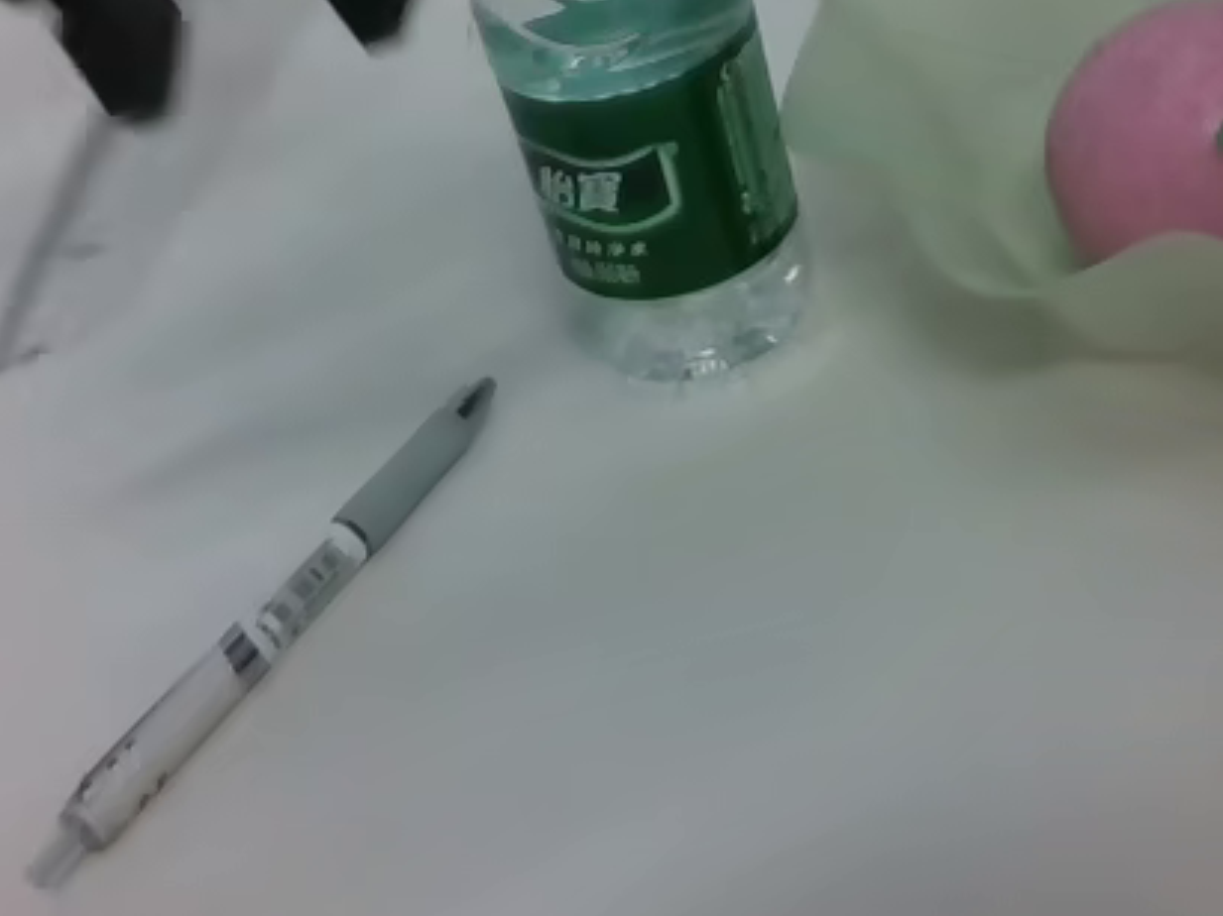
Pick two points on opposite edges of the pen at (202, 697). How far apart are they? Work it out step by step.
Physical size: about 15.0 cm
Edges: (31, 882), (493, 385)
Size in the image = sqrt((493 - 31)^2 + (882 - 385)^2) = 679 px
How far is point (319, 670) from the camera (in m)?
0.381
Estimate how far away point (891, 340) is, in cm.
42.3
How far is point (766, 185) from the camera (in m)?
0.403
